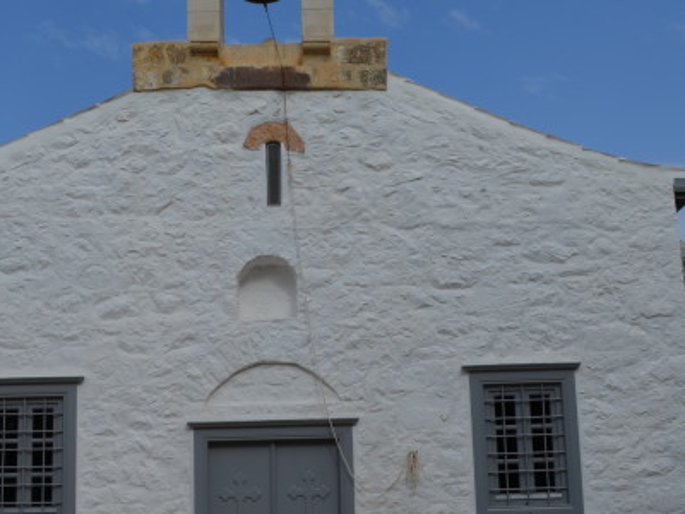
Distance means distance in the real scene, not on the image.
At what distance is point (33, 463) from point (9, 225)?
6.46ft

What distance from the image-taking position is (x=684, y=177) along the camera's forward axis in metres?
12.2

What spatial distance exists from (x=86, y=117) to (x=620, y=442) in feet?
17.0

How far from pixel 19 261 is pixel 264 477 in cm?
270

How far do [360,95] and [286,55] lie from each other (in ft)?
2.36

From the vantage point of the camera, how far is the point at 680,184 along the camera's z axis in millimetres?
12241

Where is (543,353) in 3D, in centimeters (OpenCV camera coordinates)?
(164, 78, 1193)

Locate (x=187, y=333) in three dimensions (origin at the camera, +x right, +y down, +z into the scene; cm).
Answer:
(-127, 62, 1188)

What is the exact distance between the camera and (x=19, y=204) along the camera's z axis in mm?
12051

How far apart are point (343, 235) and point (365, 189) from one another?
1.45 feet

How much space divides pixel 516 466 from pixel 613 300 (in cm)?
158

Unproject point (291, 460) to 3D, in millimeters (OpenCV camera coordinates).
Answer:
(-413, 1638, 11840)

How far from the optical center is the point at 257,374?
1189cm

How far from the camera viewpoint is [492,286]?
475 inches

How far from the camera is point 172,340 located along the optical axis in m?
11.9

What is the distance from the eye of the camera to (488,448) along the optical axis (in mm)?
11821

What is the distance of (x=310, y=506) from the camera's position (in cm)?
1178

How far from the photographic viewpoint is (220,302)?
11935mm
